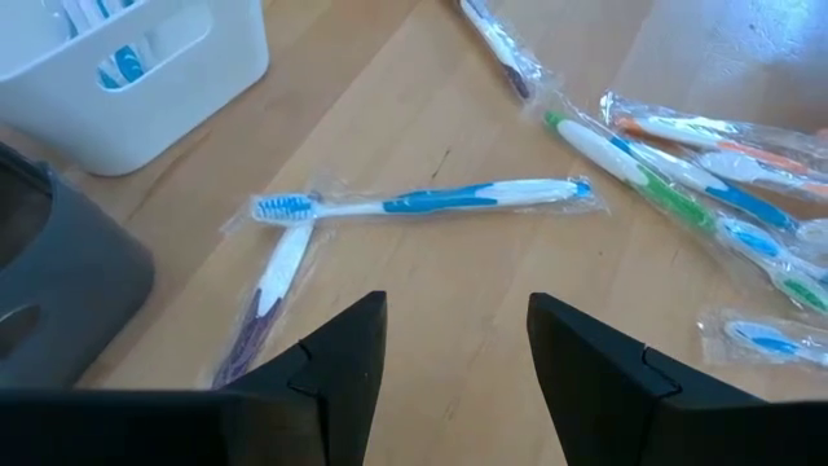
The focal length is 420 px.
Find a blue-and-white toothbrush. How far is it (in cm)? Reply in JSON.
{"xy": [282, 209], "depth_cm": 20.0}
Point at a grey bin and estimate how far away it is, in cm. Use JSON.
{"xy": [75, 266], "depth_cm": 15.2}
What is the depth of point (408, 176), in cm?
23.8
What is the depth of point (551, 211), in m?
0.24
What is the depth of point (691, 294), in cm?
22.6
